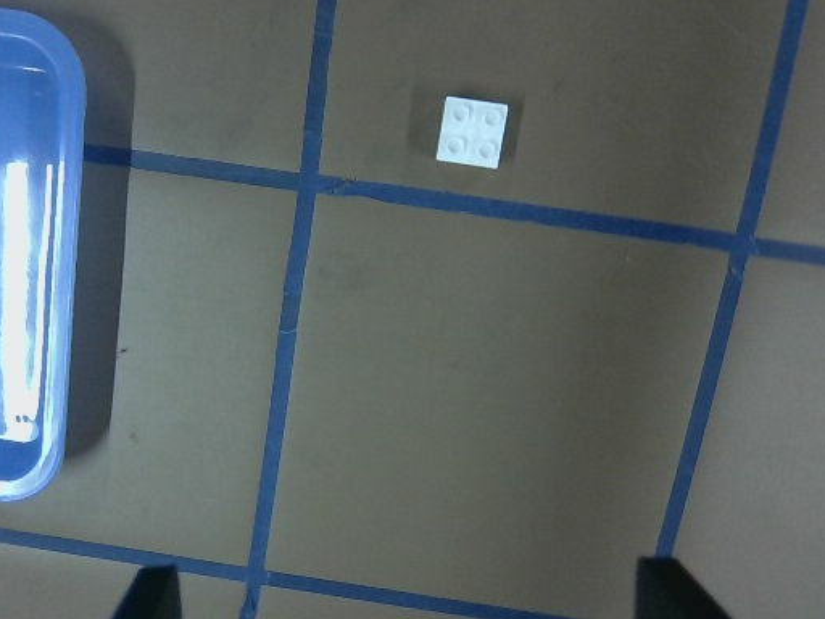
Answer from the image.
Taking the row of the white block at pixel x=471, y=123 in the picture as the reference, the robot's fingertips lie below it.
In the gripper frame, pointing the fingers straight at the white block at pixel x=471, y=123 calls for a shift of 4.9 cm to the right and 12.7 cm up.
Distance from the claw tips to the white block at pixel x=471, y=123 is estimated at 27.0 cm.
